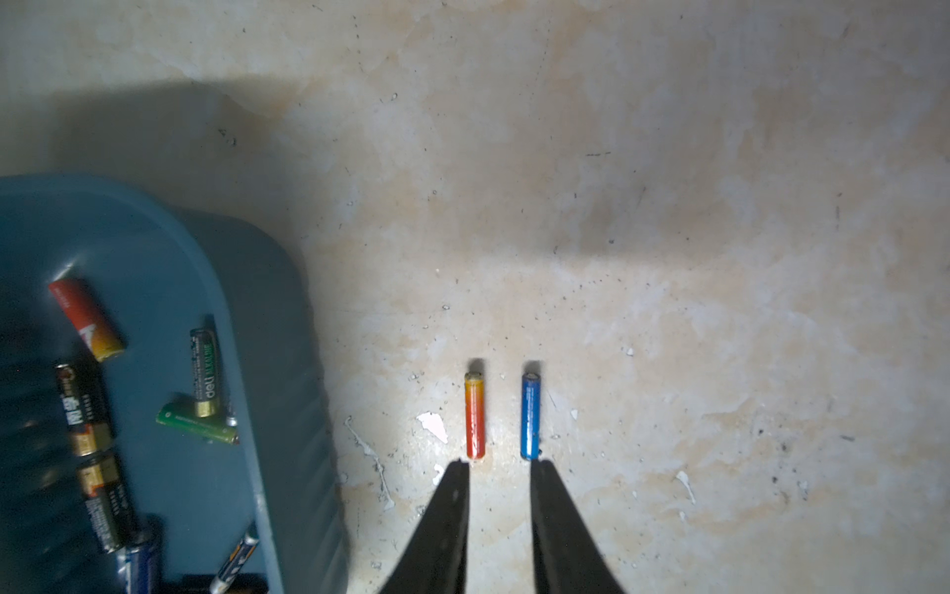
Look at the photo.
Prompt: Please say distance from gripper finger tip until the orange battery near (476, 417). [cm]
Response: 8.0 cm

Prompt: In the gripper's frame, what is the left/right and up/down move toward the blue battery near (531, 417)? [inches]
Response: 0.9 in right, then 1.7 in down

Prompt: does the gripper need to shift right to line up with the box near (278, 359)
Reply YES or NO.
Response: NO

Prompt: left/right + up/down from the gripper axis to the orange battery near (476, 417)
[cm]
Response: 0.5 cm left, then 4.5 cm down

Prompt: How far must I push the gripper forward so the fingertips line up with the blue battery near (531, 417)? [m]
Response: 0.066 m

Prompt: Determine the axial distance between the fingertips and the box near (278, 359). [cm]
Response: 5.0 cm

